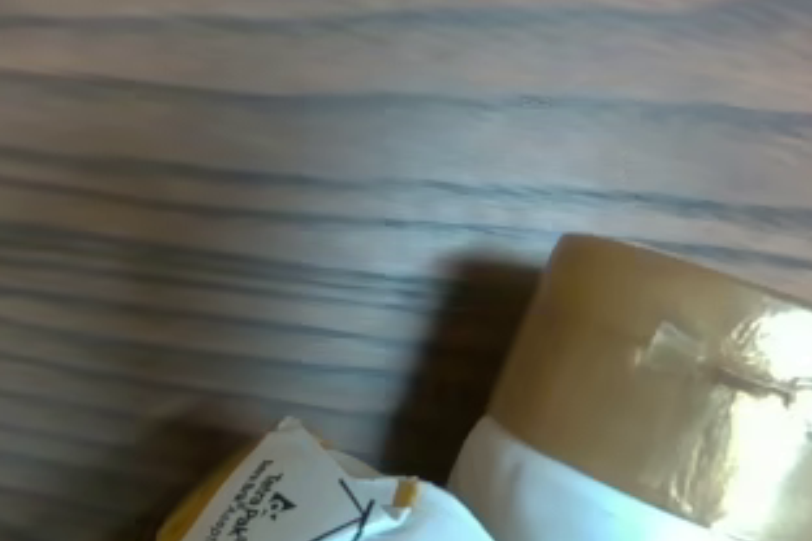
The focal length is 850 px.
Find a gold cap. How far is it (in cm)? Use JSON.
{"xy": [750, 409], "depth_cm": 8.5}
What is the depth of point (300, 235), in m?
0.136
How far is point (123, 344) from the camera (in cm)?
13.5
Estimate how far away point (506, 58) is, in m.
0.137
